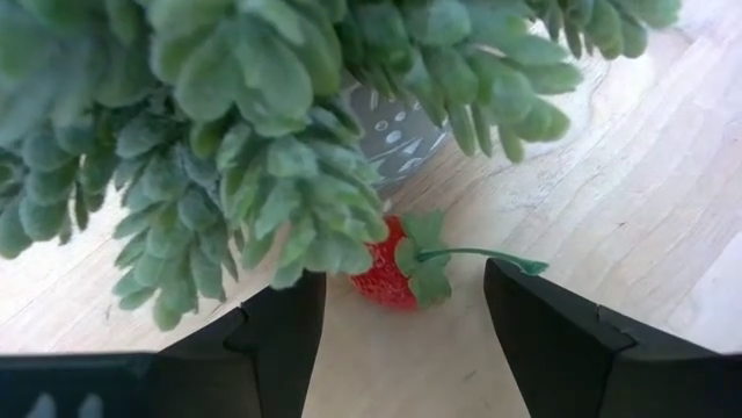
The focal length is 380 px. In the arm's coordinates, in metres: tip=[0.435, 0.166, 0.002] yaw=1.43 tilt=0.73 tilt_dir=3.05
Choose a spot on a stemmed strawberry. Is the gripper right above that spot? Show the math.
Stemmed strawberry: pixel (388, 276)
Going straight down, the gripper lands at: (408, 277)
Gap right in the image ~ -0.006 m
Gap up in the image ~ 0.000 m
Image right, in the arm's axes = (cos(yaw), sin(yaw)) = (cos(1.43), sin(1.43)) = (0.140, 0.990)
Image up, in the arm's axes = (-sin(yaw), cos(yaw)) = (-0.990, 0.140)
Move = gap right * image right + gap up * image up = -0.006 * (0.140, 0.990) + 0.000 * (-0.990, 0.140) = (-0.001, -0.006) m
New position = tip + move = (0.435, 0.166) + (-0.001, -0.006) = (0.434, 0.160) m
Length of the move = sqrt((-0.001)**2 + (-0.006)**2) = 0.006 m
Lined up (within 0.02 m)? 0.006 < 0.02, so yes
